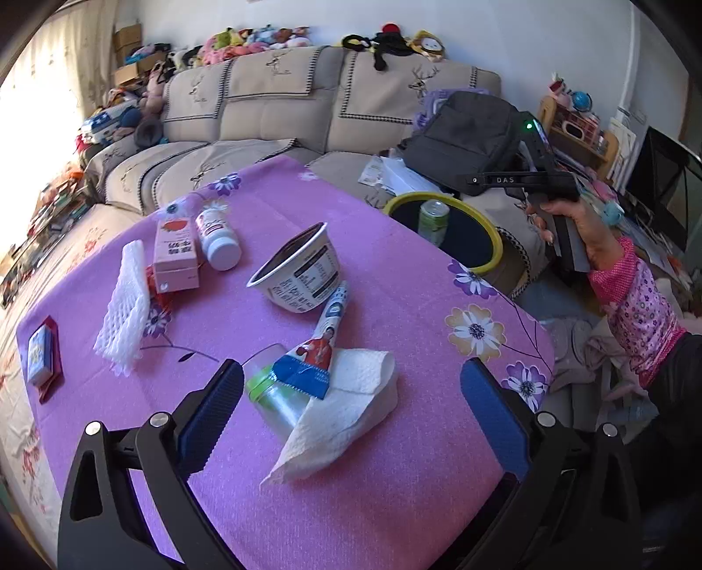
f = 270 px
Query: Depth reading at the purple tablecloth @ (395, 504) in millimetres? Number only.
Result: 163
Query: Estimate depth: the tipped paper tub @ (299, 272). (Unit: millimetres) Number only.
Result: 221
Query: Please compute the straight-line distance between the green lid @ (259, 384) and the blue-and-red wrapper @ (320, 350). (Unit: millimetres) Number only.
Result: 53
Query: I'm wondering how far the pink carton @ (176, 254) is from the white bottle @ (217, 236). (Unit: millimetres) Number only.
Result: 59
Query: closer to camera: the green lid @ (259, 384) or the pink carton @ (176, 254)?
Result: green lid
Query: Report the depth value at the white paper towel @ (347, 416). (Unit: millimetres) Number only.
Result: 164
